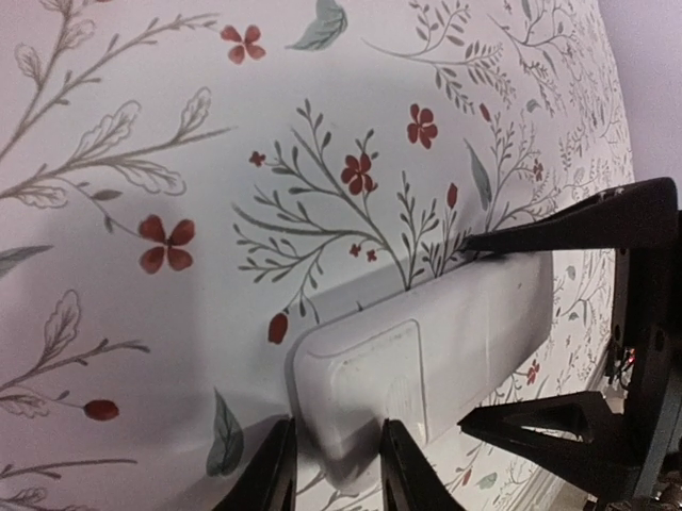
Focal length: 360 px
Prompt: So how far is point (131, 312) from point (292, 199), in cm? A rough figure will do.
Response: 5 cm.

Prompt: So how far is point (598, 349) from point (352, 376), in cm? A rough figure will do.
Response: 37 cm.

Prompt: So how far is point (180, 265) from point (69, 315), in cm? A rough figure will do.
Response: 3 cm.

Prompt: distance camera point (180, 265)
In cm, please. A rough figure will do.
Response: 8 cm.

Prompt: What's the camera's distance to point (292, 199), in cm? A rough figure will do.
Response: 9 cm.

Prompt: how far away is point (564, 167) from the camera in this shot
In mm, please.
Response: 212 mm.

